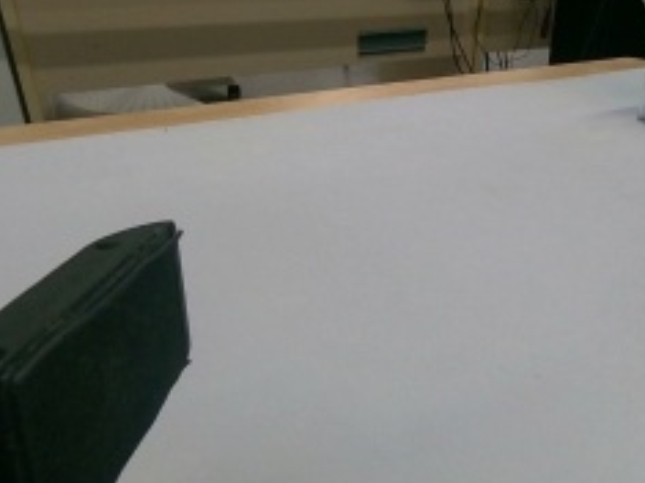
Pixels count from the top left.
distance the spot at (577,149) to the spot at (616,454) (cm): 27.3
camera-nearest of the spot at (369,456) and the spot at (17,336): spot at (17,336)
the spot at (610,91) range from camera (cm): 53.0
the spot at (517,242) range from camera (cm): 31.1
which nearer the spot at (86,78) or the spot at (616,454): spot at (616,454)
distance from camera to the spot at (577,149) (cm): 41.4
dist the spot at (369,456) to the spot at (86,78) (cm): 138.3
